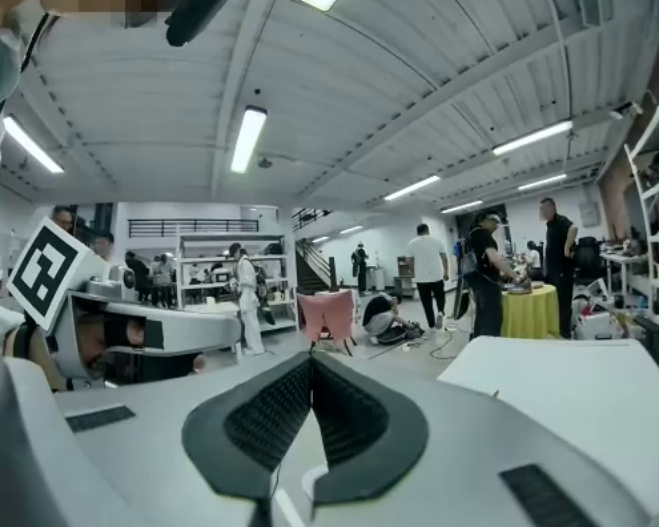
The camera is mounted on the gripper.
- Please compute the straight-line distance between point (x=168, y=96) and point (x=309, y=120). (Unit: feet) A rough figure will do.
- 5 ft
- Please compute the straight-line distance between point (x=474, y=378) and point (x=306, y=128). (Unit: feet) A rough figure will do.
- 9 ft
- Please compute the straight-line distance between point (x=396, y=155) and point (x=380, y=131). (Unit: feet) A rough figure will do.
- 3 ft
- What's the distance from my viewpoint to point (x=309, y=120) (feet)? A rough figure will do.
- 7 ft
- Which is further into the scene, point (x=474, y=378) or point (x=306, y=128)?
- Point (x=306, y=128)
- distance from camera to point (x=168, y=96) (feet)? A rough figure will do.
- 4 ft
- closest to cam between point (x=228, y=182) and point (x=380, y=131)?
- Point (x=380, y=131)
